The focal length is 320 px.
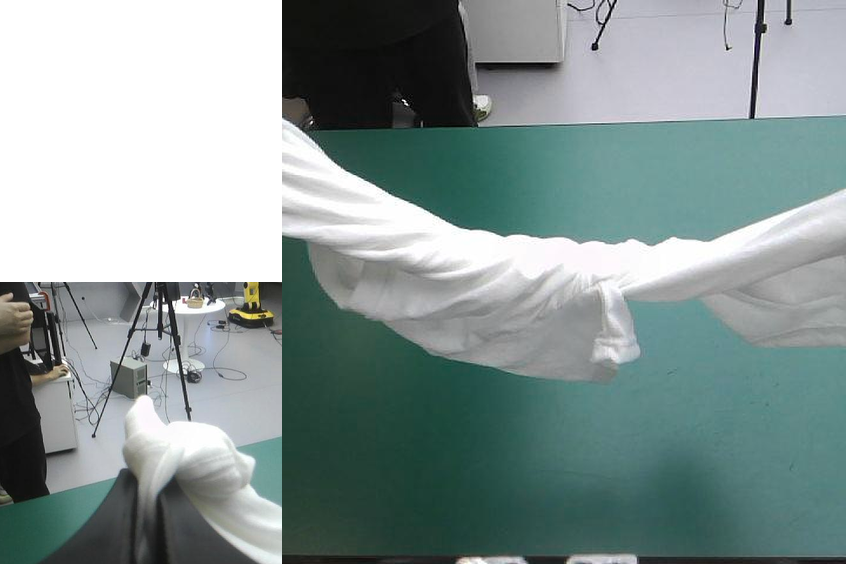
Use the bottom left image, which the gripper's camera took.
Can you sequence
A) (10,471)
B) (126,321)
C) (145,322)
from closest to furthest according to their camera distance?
(10,471)
(145,322)
(126,321)

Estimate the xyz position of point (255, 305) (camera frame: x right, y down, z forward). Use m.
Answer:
(1.787, -1.832, 4.864)

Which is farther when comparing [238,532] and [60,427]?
[60,427]

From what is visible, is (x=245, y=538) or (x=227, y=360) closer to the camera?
(x=245, y=538)

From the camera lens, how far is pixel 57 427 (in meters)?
2.227

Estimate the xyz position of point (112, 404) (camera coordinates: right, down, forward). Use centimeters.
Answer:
(-27.0, -16.9, 296.3)

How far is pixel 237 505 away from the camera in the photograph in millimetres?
125

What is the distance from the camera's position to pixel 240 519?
12.6 centimetres

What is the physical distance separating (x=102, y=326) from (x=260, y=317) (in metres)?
2.440

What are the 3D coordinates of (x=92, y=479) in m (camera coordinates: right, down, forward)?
(-0.322, 0.373, 2.128)

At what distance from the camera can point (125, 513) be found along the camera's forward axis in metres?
0.085

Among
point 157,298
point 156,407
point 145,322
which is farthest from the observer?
point 145,322

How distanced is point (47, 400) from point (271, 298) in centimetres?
514.8

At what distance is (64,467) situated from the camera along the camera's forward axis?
7.332 ft

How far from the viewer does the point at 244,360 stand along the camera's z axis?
3.768 meters

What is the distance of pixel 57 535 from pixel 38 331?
1.594m

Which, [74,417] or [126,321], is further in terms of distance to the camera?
[126,321]

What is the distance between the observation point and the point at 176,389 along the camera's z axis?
3.130 m

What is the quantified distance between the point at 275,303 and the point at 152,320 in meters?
3.316

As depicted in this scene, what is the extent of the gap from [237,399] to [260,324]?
2.442 m

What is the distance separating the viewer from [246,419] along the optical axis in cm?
266.5

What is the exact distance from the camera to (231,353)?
396.0 centimetres
